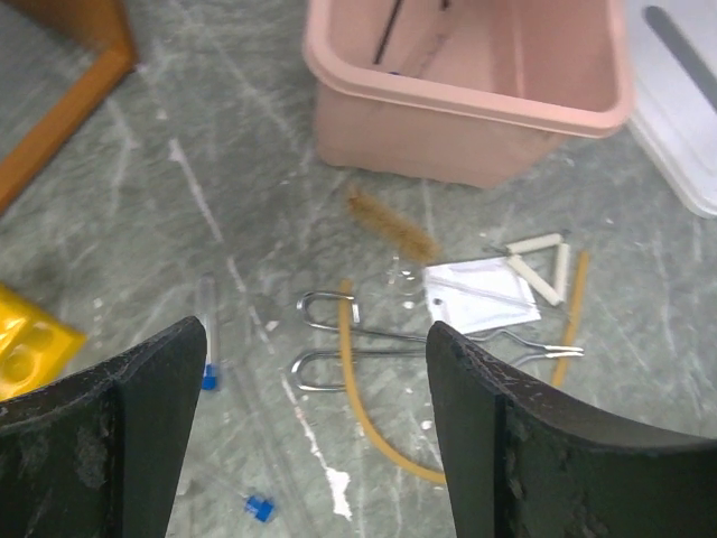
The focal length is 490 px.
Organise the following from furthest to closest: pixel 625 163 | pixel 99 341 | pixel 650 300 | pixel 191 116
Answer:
1. pixel 625 163
2. pixel 650 300
3. pixel 191 116
4. pixel 99 341

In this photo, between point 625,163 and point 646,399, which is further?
point 625,163

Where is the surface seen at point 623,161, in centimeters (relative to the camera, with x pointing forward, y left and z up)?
(49.7, -26.5, 10.7)

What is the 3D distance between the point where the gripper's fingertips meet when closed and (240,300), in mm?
236

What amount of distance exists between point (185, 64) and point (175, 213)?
14.1 centimetres

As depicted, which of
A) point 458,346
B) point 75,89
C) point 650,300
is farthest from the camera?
point 650,300

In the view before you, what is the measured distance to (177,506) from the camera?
322 millimetres

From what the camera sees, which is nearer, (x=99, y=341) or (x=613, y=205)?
(x=99, y=341)

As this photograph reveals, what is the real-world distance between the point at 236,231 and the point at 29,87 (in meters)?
0.206

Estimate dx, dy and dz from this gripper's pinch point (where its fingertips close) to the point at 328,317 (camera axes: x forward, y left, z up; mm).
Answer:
(234, 11, -20)

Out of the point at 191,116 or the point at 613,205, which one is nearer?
the point at 191,116

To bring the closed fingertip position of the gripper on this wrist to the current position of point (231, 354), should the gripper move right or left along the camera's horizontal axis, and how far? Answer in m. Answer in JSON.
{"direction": "left", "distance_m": 0.082}

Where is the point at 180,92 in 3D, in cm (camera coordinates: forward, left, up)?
(40.9, 15.4, 15.2)

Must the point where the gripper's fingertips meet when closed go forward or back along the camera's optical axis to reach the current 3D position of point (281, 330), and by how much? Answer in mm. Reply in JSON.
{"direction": "forward", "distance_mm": 223}

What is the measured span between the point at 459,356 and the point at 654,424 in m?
0.401

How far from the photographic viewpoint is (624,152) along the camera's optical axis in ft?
1.641

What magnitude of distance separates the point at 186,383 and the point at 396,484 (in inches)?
10.84

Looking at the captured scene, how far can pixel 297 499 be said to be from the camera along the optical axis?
340mm

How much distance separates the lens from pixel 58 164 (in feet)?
1.209

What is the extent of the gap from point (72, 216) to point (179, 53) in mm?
174

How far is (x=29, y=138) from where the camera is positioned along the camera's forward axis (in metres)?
0.346

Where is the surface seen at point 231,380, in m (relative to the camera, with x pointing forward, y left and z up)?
(0.353, 0.095, -0.082)

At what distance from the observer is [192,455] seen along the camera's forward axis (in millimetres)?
333

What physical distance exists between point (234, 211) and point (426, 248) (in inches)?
6.32

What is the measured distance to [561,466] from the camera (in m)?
0.063

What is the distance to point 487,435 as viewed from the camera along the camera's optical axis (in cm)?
9.1

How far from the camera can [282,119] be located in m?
0.423
